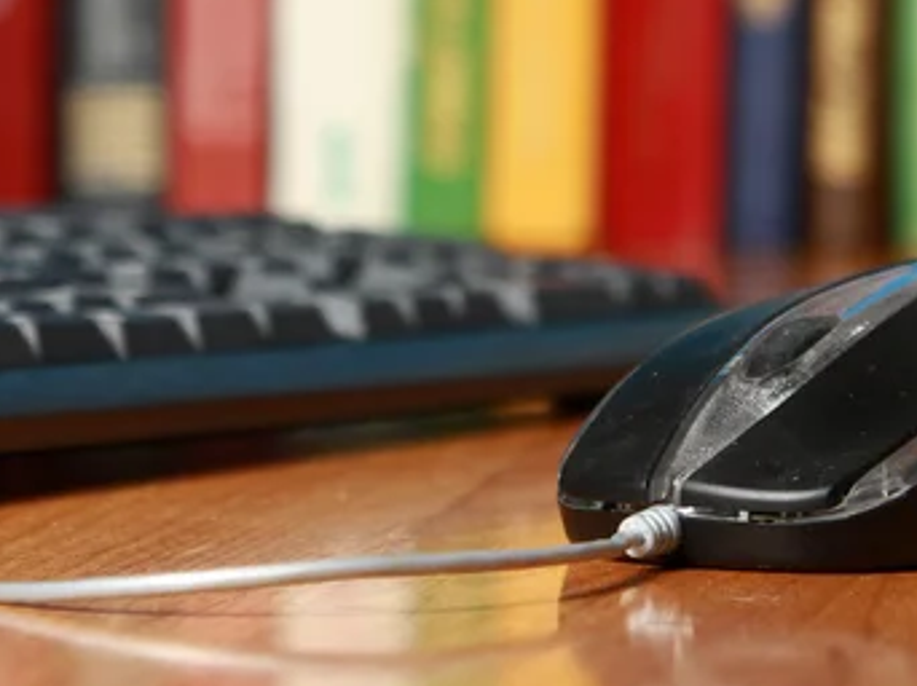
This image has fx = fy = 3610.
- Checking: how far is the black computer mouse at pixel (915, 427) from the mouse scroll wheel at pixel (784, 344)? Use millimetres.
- 27 millimetres
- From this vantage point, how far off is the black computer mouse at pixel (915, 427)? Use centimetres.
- 47.9 centimetres
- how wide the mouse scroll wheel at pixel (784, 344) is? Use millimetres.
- 6 millimetres
